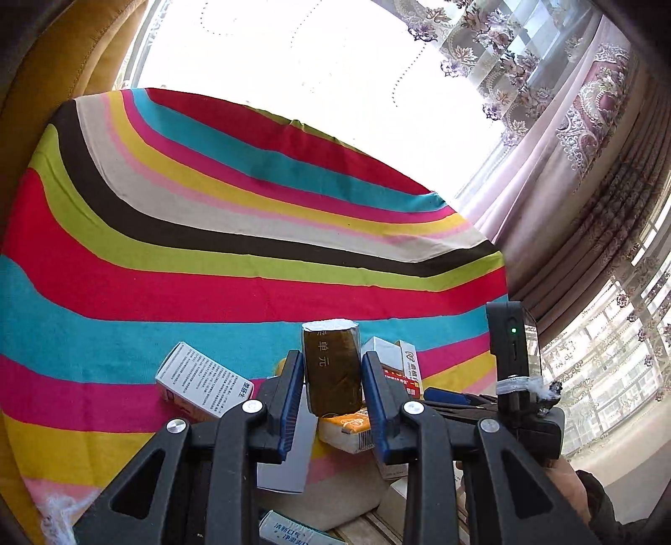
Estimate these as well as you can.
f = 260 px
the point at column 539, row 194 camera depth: 0.464 meters.
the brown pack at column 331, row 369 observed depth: 0.113 meters.
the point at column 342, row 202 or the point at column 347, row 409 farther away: The point at column 342, row 202.
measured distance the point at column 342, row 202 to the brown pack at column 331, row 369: 0.523 meters.
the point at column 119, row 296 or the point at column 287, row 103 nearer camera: The point at column 119, row 296.
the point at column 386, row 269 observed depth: 0.499 meters.
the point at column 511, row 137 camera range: 0.614 meters.
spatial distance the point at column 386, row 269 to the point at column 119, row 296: 0.445 meters.
